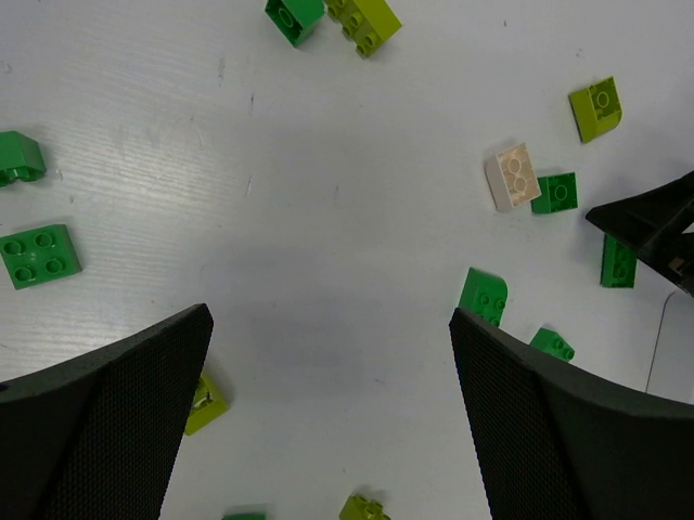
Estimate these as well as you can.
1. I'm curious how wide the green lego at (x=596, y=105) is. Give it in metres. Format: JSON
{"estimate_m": 0.039}
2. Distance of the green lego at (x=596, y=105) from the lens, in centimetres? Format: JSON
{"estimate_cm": 36.4}
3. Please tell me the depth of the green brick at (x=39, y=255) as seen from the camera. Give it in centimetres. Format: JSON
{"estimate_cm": 24.7}
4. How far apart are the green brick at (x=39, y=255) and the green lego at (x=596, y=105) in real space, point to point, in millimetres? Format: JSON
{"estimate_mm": 435}
